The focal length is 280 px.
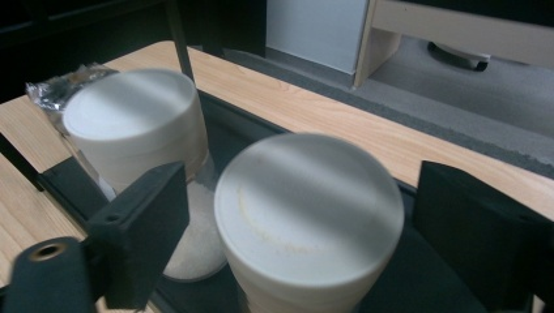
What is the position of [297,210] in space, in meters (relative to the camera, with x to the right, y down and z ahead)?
(0.007, 0.018, 0.094)

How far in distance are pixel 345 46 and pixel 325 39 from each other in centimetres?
11.6

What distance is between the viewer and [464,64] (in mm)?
1784

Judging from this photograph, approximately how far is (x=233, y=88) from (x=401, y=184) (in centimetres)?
27.5

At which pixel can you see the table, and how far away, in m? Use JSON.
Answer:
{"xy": [340, 123], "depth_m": 0.366}

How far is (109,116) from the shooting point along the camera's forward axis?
0.117 metres

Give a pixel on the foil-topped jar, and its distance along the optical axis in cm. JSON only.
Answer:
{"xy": [59, 89], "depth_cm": 18.7}

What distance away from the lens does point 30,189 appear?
29.4cm

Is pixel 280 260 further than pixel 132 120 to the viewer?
No

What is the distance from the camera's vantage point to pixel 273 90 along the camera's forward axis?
42.3 centimetres

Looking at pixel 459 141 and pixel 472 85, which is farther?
pixel 472 85

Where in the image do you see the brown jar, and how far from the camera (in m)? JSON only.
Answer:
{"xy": [307, 221], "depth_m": 0.091}

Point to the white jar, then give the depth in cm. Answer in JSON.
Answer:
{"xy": [133, 123], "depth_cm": 11.4}

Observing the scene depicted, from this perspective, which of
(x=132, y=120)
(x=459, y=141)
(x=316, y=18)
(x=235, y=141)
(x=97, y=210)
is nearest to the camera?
(x=132, y=120)

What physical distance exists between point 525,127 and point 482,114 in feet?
0.596

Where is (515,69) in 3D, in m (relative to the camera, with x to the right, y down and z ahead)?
(1.470, -0.542, 1.730)

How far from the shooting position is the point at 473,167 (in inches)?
12.15

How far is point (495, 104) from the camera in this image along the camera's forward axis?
146.8cm

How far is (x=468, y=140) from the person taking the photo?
1.274 meters

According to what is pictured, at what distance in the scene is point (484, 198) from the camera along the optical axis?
0.230ft

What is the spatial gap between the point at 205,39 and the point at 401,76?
3.824ft
